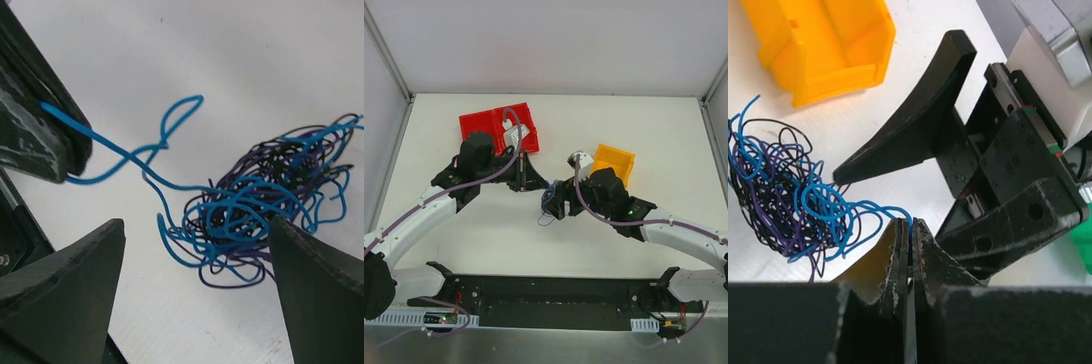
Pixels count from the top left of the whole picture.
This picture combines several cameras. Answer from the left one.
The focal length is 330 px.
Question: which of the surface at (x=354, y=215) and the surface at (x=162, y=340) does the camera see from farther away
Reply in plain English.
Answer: It would be the surface at (x=162, y=340).

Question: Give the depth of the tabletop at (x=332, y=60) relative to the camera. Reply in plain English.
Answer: It's 271mm away.

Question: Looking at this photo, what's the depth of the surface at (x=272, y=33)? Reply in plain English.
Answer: Approximately 303mm.

